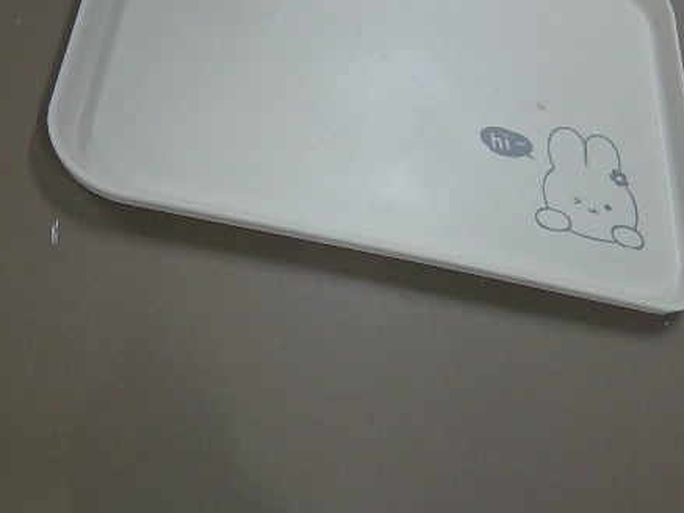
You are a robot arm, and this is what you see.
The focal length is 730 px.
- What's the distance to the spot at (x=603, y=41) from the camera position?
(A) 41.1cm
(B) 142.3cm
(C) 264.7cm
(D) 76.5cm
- (A)
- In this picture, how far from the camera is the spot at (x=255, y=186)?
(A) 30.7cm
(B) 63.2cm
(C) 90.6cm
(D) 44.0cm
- (A)
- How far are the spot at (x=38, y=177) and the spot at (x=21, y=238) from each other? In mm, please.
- 27mm
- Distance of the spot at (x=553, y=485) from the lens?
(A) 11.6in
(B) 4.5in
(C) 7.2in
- (A)
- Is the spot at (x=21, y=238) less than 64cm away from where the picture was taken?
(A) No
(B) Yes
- (B)
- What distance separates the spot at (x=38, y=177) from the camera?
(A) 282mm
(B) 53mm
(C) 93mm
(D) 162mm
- (A)
